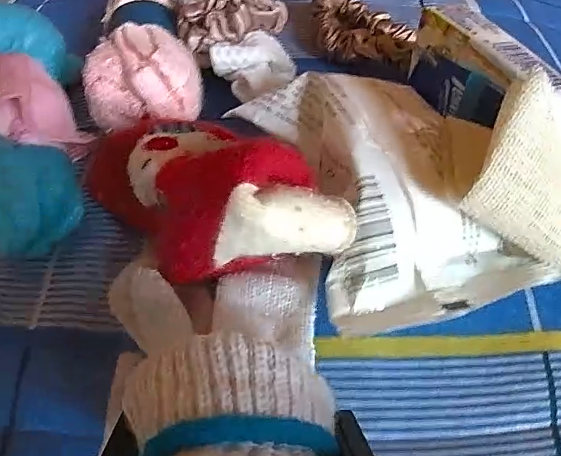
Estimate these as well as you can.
Prompt: Please give distance of the point at 228,30 from the point at 472,333. Measure in inches. A rough figure will do. Write numbers in words.
Response: Six inches.

Prompt: Okay, the point at 5,192 versus the point at 133,412: which one's closer to the camera?
Response: The point at 133,412.

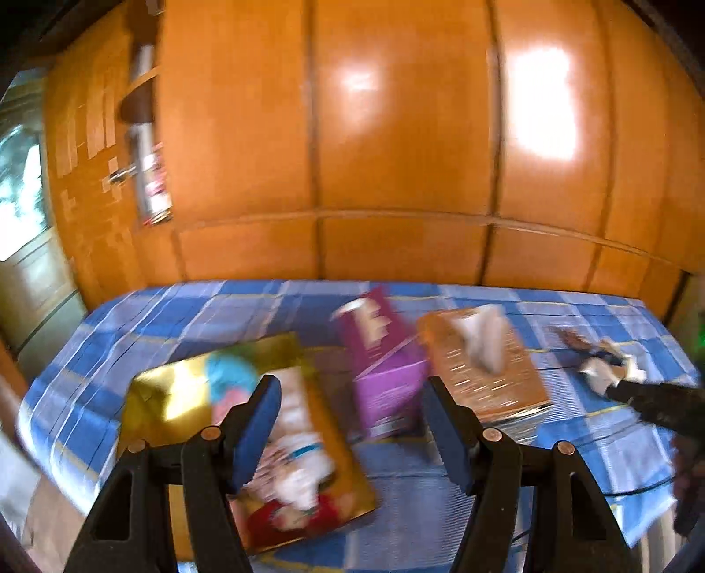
Prompt: Please give distance of the point at 573,323 from the point at 402,118. Measure in inches. A rough figure will do. Write numbers in words.
Response: Twenty-two inches.

Prompt: Okay, the point at 313,226 versus the point at 402,118: which one's closer to the camera?
Response: The point at 402,118.

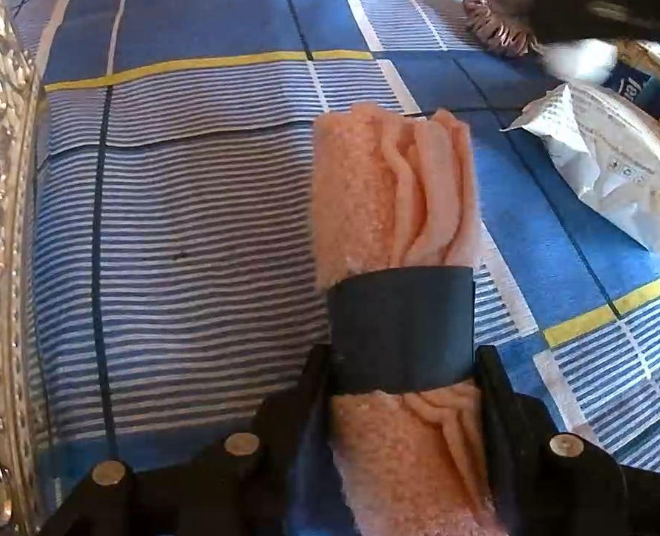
Prompt: Please give distance of the point at 85,304 from the point at 488,481. Measure in inches. A rough figure will do. Write numbers in words.
Response: Five inches.

Prompt: Okay, the point at 85,304 versus the point at 144,132: which one's closer to the camera?
Response: The point at 85,304.

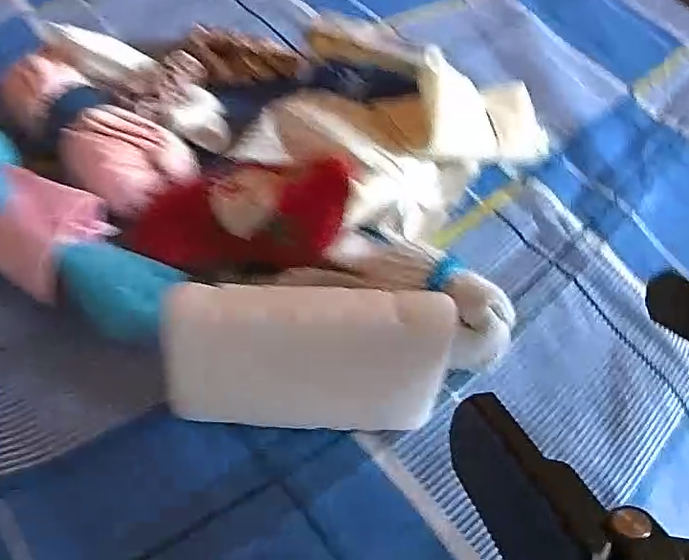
Prompt: Please give distance of the point at 33,454 from the point at 185,190. Measure in inches. A rough figure will do. Write numbers in words.
Response: Five inches.

Prompt: Okay, the point at 177,68 versus the point at 595,454: which one's closer to the camera?
Response: The point at 595,454.

